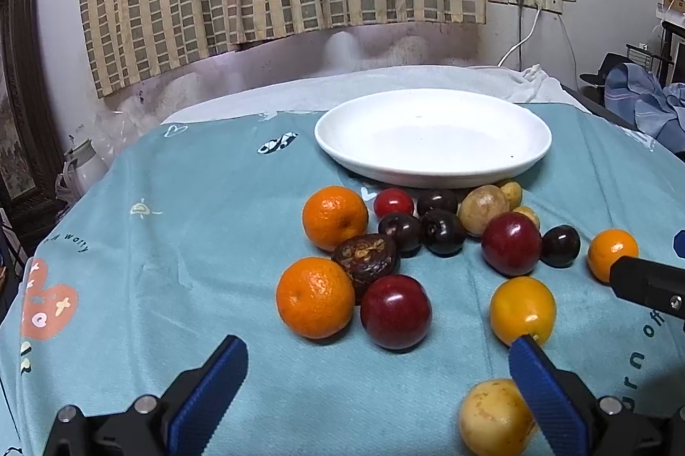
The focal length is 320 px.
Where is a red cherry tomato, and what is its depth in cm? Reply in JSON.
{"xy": [393, 199], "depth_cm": 23.8}
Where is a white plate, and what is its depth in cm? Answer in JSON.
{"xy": [407, 138], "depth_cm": 35.8}
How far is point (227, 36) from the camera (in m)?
0.75
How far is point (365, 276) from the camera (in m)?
0.19
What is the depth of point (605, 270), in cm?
17.7
